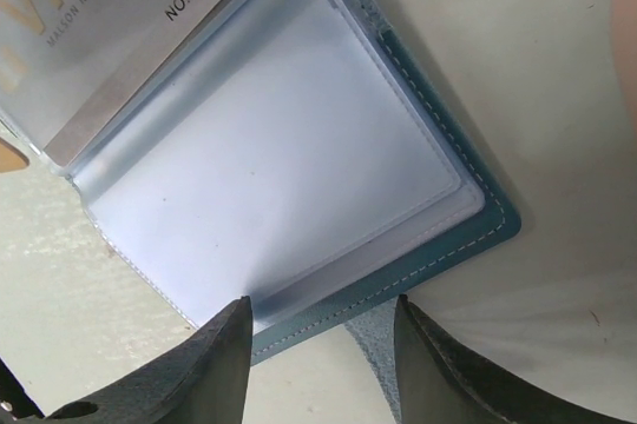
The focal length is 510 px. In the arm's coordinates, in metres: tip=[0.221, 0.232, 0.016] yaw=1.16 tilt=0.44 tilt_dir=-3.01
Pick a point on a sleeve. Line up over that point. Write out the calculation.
Sleeve: at (76, 34)
Going straight down, the gripper lands at: (320, 309)
Gap right in the image: about -0.061 m
Gap up in the image: about 0.074 m
Image right, in the arm's axes = (cos(yaw), sin(yaw)) = (cos(1.16), sin(1.16)) = (0.399, 0.917)
Image up, in the arm's axes = (-sin(yaw), cos(yaw)) = (-0.917, 0.399)
Move = gap right * image right + gap up * image up = -0.061 * (0.399, 0.917) + 0.074 * (-0.917, 0.399) = (-0.092, -0.026) m
Goal = tip + move = (0.221, 0.232) + (-0.092, -0.026) = (0.129, 0.206) m
Distance to move = sqrt((-0.092)^2 + (-0.026)^2) = 0.096 m
Lined up before moving (within 0.02 m)? 0.096 >= 0.02, so no
